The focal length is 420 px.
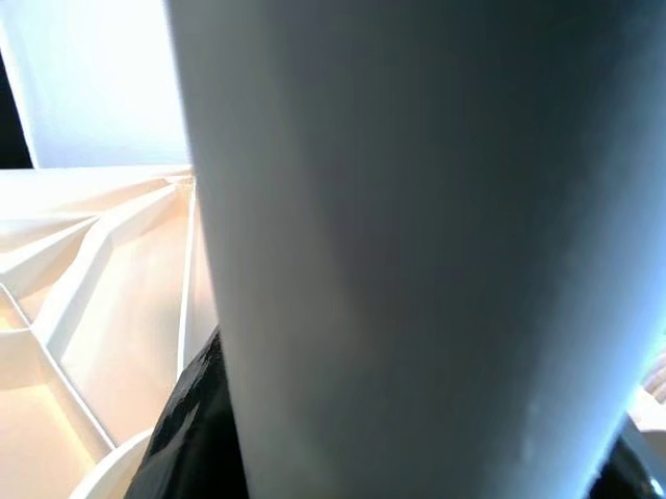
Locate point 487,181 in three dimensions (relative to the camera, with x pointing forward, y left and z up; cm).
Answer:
(4.6, -1.7, 0.7)

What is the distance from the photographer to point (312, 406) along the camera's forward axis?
0.061m

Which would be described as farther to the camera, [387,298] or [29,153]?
[29,153]

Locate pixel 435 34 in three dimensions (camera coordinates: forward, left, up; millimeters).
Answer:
(42, -10, 21)

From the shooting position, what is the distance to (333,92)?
0.046 metres

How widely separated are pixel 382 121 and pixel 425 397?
0.036 metres

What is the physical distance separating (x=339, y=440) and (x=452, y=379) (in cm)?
1.9

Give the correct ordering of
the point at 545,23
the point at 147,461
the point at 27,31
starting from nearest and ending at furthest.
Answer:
the point at 545,23 → the point at 147,461 → the point at 27,31

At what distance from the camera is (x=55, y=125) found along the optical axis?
0.438 meters

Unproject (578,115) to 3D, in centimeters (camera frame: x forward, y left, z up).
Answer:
(4.4, -2.6, 1.4)

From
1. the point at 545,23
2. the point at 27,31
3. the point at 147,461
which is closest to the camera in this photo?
the point at 545,23

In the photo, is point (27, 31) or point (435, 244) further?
point (27, 31)

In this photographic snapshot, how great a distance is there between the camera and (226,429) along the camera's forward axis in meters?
0.067

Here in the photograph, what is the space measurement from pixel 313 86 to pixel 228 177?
17mm

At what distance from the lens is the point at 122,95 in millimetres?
441

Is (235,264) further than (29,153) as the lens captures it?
No

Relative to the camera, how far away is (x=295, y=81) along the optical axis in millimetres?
46

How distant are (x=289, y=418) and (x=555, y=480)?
0.130 feet

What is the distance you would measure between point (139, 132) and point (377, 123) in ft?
1.552

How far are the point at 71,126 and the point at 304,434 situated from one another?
490mm

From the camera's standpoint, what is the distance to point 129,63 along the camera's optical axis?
1.422ft

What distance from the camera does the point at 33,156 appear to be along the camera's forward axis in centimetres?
44.4

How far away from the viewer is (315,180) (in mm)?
50
